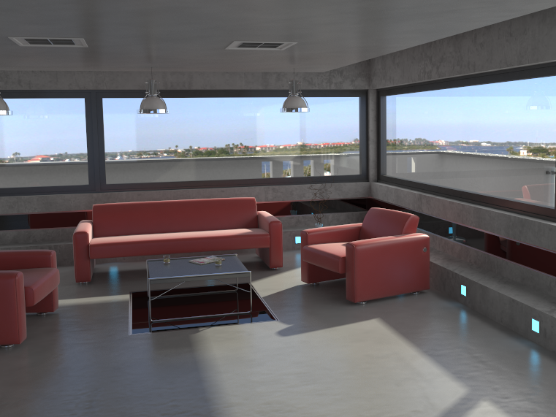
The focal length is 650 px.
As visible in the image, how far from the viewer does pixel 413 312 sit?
6541 mm

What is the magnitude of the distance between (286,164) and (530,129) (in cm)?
454

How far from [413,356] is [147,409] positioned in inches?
85.3

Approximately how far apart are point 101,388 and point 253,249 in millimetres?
5059

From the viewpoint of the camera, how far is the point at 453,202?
7.70 meters

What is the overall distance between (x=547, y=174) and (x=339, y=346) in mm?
2638

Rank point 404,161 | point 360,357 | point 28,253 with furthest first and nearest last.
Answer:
point 404,161, point 28,253, point 360,357

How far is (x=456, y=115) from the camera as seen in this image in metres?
7.90

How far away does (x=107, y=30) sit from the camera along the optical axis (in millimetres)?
4858

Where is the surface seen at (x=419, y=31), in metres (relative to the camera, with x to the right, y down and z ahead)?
(1.11, -1.40, 5.03)

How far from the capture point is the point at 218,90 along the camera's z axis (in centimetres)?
981

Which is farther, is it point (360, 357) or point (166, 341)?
point (166, 341)

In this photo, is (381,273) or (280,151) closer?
(381,273)

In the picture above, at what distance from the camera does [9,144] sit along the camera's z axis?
935 cm

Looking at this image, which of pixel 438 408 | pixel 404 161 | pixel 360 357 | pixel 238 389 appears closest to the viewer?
pixel 438 408

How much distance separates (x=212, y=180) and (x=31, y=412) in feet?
19.0

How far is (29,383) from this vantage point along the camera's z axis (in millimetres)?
5050

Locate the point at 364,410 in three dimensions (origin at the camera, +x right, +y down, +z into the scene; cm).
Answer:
(58, 136, 437)

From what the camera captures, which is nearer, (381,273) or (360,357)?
(360,357)

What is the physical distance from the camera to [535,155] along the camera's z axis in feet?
20.8

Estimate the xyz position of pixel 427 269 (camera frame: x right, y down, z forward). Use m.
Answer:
(1.67, 0.69, 7.22)

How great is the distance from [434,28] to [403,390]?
2.73 metres

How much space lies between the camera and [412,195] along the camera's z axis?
8.85 m
